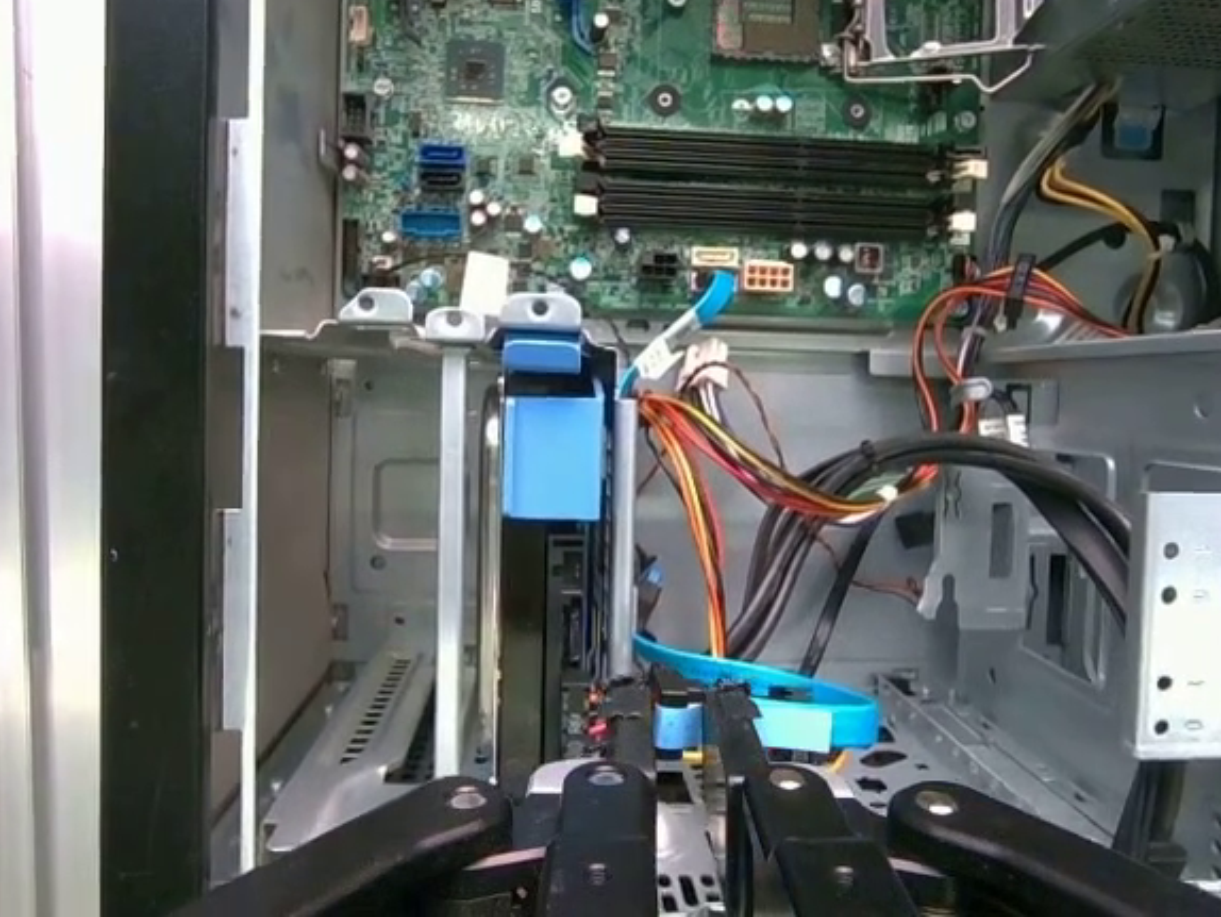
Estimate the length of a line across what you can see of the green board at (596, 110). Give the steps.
Physical span: about 24.2 cm
Edges: (343, 110), (977, 110)
Span in the image = 977 - 343 = 634 px
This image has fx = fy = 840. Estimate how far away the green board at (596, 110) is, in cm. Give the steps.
Depth = focal length * physical span / span in the image = 840 * 24.2 / 634 = 32.1 cm
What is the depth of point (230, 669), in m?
0.17
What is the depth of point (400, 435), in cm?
33.0
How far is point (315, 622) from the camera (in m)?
0.30
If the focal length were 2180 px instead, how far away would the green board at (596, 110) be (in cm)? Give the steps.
Depth = focal length * physical span / span in the image = 2180 * 24.2 / 634 = 83.2 cm
